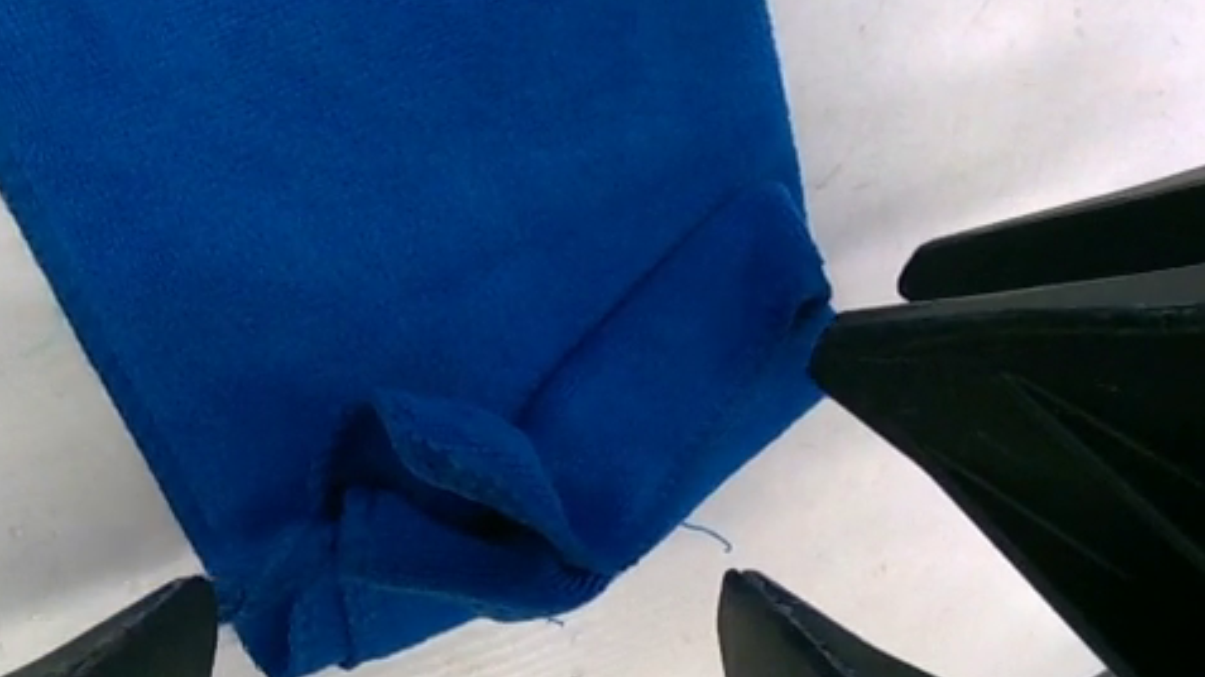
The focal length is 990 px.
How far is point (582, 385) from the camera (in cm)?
20.6
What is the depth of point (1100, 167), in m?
0.280
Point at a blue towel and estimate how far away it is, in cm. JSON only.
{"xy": [375, 122], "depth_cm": 17.4}
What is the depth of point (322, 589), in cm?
19.0
